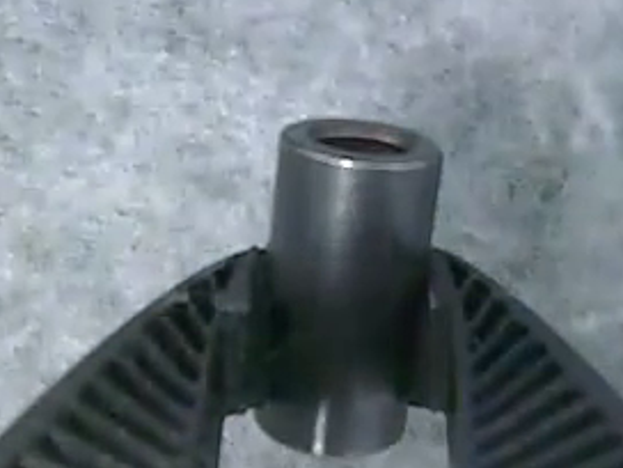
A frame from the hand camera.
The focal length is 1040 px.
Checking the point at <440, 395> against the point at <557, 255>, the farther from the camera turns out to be the point at <557, 255>.
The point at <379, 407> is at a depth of 127 millimetres.
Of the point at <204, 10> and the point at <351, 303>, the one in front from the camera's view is the point at <351, 303>.
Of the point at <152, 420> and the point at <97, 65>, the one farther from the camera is the point at <97, 65>.
